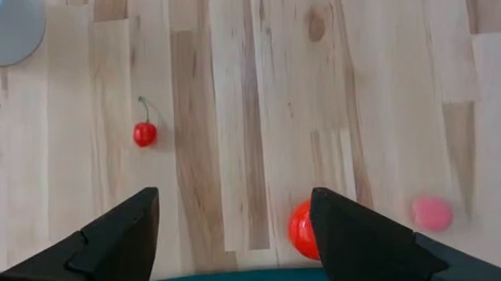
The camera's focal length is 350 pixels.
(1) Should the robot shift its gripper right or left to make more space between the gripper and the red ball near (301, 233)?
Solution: left
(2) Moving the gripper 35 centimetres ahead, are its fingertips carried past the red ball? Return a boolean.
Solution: true
